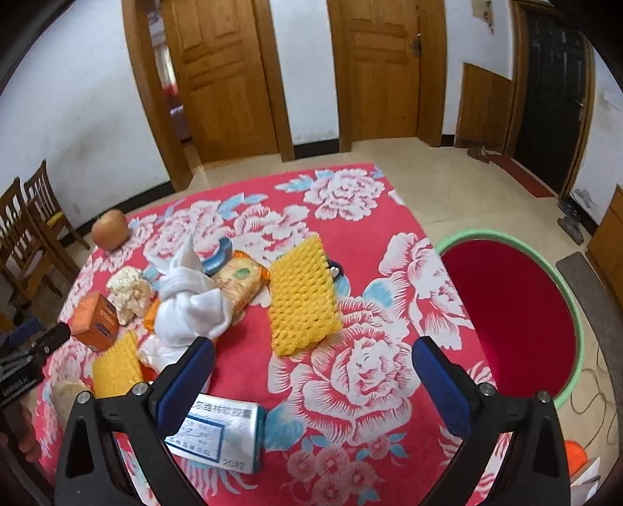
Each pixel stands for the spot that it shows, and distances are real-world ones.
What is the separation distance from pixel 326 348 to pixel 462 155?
2272 millimetres

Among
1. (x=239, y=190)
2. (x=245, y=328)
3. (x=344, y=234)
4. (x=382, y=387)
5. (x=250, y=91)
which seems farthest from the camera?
(x=250, y=91)

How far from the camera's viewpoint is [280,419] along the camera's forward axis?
0.140m

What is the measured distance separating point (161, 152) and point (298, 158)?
1057mm

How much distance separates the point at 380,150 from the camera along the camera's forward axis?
1.713 metres

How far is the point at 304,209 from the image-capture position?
0.292m

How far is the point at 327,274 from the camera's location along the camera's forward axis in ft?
0.571

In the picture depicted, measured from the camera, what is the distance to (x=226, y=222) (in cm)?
29.6

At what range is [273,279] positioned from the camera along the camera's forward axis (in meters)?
0.198

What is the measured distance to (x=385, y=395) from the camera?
5.66 inches

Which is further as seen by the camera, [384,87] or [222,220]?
[384,87]

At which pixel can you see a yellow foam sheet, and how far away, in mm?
[303, 296], 176 mm

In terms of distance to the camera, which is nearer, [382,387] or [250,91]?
[382,387]

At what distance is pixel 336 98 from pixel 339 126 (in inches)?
9.04

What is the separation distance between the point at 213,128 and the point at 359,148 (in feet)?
4.096

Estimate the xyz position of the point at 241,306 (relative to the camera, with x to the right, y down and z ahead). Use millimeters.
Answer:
(-61, 31, 197)

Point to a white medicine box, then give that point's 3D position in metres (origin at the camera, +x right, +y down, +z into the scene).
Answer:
(222, 436), at (-0.056, 0.104, 0.115)

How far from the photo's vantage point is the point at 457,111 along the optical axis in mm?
1498

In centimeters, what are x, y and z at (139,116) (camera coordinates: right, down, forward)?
(-120.5, -107.9, 107.4)
